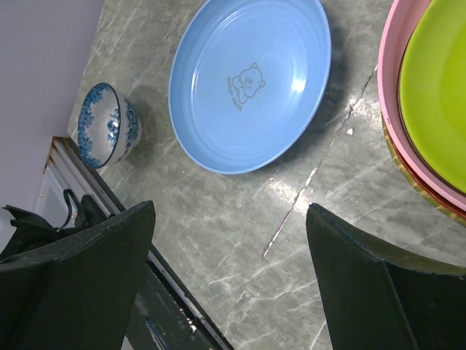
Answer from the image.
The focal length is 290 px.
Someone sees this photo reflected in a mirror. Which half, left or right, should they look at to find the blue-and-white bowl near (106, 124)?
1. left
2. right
2
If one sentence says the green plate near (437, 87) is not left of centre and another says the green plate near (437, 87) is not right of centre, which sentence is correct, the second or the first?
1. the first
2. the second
1
